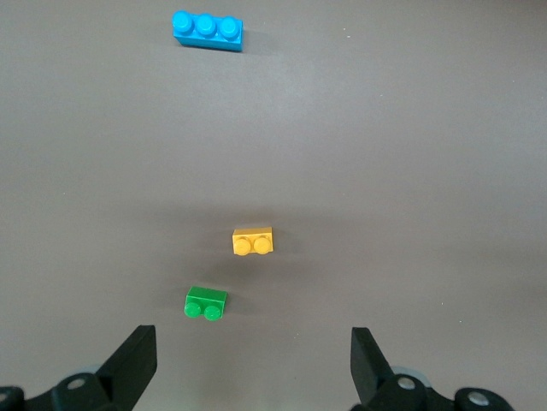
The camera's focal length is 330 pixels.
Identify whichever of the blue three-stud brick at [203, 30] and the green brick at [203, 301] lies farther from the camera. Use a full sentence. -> Of the blue three-stud brick at [203, 30] and the green brick at [203, 301], the one sitting further away is the green brick.
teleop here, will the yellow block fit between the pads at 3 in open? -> Yes
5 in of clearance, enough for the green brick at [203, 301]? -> Yes
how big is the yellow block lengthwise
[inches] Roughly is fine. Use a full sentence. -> At full length, the yellow block measures close to 2 in.
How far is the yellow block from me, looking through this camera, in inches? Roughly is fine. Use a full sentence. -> The camera sees the yellow block at a depth of 20 in.
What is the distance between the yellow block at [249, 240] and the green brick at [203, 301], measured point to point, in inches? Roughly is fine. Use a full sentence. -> The Euclidean distance from the yellow block at [249, 240] to the green brick at [203, 301] measures 5 in.
